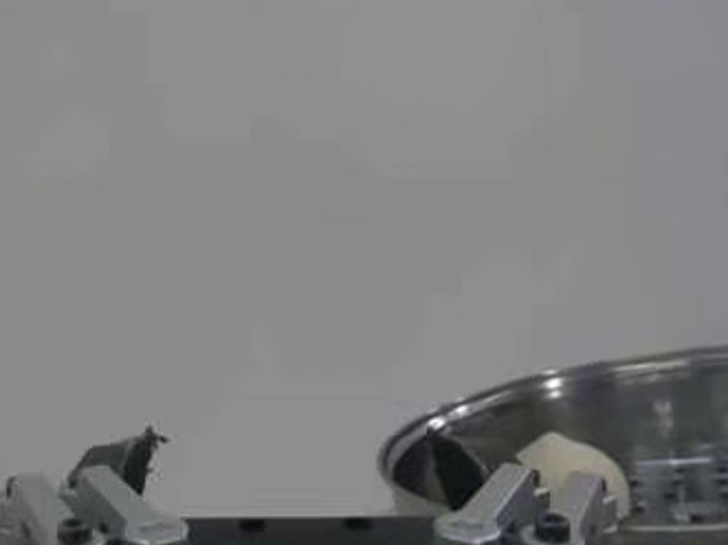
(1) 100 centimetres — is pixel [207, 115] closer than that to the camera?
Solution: yes
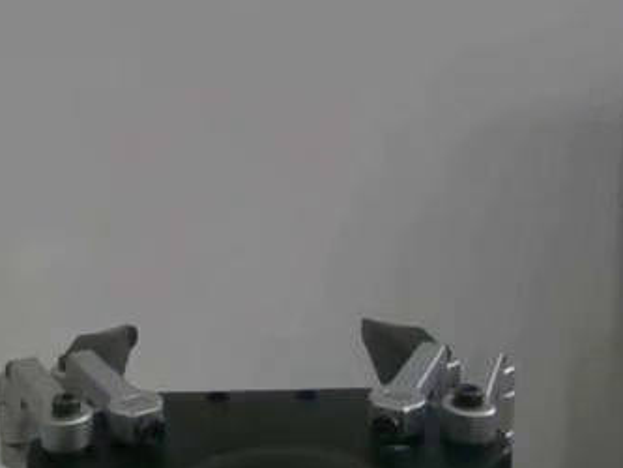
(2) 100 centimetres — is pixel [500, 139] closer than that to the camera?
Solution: yes
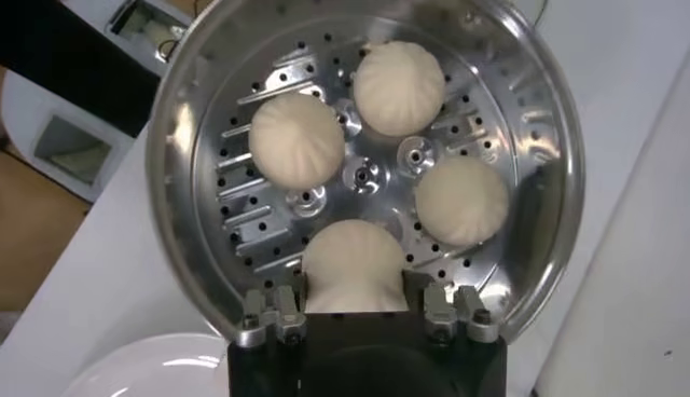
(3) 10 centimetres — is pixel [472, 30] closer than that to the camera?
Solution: no
